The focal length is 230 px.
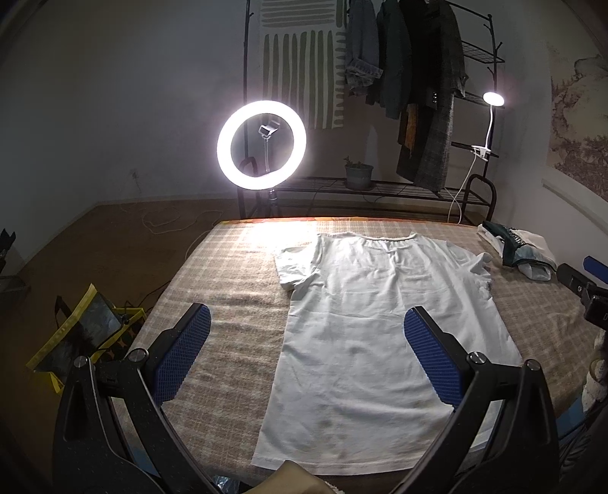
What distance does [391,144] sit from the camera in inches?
54.03

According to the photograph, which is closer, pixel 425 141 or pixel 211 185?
pixel 425 141

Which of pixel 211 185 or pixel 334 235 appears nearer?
pixel 334 235

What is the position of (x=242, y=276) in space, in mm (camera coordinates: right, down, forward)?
(-126, 69, 466)

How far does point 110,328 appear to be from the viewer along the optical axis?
342mm

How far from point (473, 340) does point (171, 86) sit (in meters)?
2.031

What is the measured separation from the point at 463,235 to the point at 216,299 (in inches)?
26.74

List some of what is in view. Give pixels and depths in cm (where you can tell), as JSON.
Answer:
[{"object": "white T-shirt", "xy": [379, 326], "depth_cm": 34.0}, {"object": "yellow bag", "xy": [84, 334]}, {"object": "lit ring light", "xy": [262, 145]}, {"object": "checked table cover", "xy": [228, 289], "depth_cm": 43.2}]

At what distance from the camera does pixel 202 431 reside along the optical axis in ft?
0.666

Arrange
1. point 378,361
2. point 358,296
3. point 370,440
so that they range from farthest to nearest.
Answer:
point 358,296 → point 378,361 → point 370,440

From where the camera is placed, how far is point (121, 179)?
5.369 feet

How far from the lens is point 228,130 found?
18.74 inches

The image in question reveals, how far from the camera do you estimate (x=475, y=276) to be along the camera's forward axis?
0.412 meters

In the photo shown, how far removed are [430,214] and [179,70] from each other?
6.800ft

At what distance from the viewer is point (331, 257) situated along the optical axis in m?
0.512

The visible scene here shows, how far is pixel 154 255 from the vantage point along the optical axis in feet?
3.482

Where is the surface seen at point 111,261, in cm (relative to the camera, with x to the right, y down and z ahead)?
(-109.2, 10.5, 100.3)

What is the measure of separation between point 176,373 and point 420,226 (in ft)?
2.290
